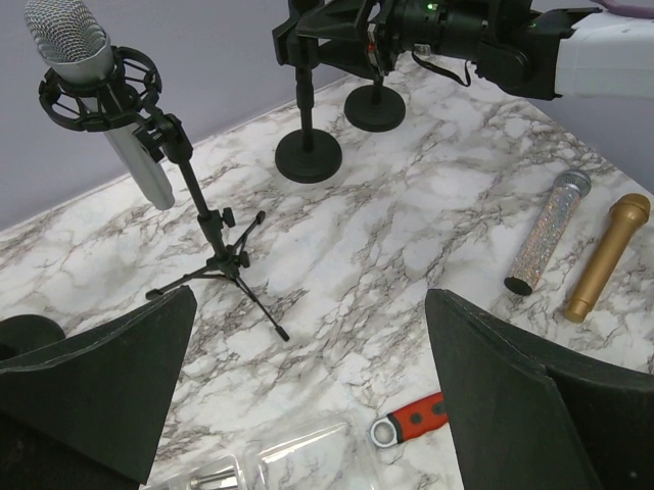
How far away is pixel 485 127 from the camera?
70.9cm

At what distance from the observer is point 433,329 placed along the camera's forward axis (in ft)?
0.457

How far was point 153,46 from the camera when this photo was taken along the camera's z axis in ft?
1.739

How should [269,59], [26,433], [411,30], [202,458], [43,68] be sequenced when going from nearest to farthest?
[26,433] → [411,30] → [202,458] → [43,68] → [269,59]

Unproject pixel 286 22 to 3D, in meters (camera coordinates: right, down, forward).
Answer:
(-0.050, -0.262, 0.458)

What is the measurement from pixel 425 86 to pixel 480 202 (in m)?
0.280

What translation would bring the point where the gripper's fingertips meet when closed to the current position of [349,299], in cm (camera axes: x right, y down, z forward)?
(3.4, 4.8, 39.1)

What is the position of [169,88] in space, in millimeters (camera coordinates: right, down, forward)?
(-237, -239, 586)

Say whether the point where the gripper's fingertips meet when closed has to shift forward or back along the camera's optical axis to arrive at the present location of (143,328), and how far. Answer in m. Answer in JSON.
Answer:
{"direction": "back", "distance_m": 0.042}

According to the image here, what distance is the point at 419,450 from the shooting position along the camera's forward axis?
1.475 ft

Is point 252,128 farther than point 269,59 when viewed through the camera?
Yes

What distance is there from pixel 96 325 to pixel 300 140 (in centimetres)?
40.5

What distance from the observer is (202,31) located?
0.554 metres

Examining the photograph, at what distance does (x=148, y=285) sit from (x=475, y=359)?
1.730 feet

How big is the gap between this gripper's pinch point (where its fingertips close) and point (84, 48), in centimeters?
27.2

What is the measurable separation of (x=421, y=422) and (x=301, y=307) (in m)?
0.201

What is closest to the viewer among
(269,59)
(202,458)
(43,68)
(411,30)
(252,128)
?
(411,30)

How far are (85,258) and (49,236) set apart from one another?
0.074 m

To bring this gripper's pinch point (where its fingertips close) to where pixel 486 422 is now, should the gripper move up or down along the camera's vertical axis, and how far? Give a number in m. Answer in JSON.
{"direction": "down", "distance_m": 0.023}

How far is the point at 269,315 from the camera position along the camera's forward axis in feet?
1.692

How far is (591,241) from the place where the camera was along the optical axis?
0.594 meters

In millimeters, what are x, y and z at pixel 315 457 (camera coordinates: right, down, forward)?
(-16, 232, 444)

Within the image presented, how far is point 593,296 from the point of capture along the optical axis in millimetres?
520

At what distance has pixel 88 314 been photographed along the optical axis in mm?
522

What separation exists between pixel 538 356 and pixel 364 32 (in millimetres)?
407

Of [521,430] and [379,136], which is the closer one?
[521,430]
